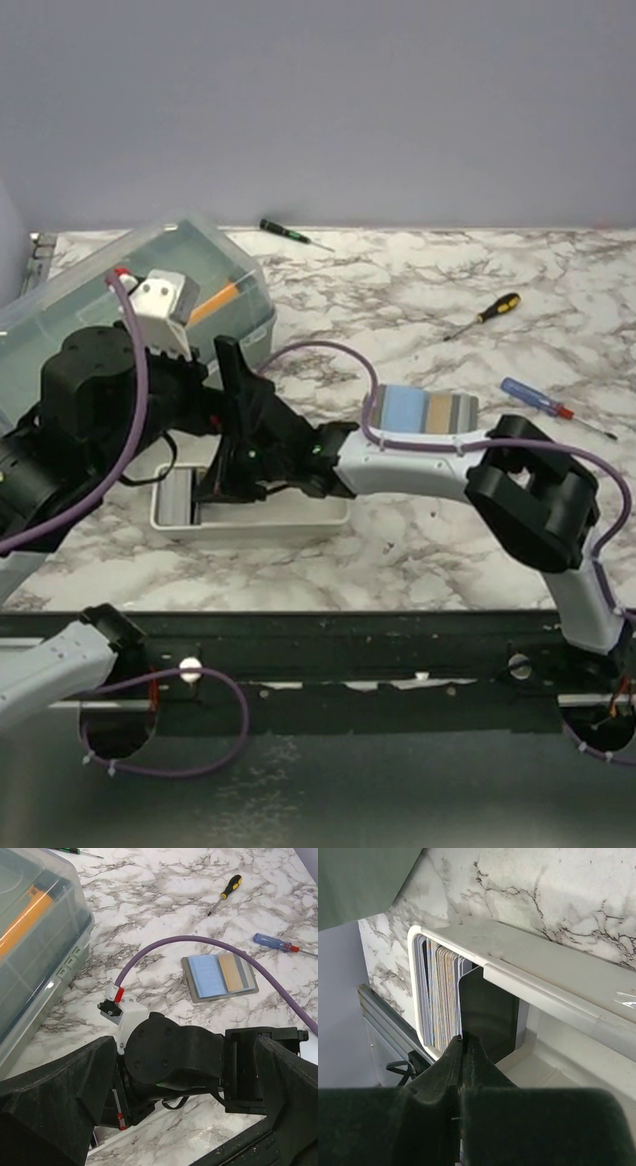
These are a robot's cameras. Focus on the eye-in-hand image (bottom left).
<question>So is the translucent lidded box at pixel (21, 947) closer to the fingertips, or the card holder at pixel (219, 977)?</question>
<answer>The closer one is the translucent lidded box.</answer>
